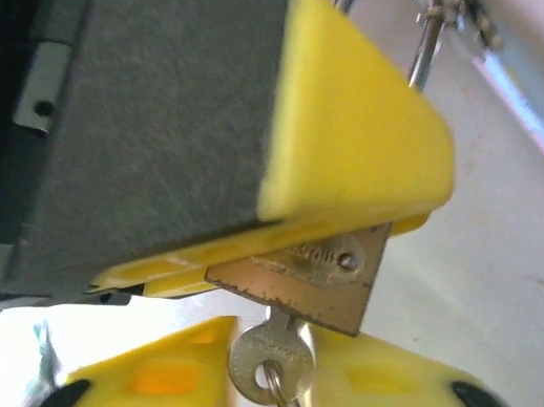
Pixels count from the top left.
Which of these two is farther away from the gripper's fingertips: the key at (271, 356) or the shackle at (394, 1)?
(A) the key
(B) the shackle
(B) the shackle
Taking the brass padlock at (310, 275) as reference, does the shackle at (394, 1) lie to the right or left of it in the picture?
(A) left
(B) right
(B) right
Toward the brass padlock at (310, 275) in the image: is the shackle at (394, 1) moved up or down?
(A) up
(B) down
(B) down
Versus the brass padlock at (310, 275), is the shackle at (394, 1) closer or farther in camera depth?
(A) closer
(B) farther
(B) farther
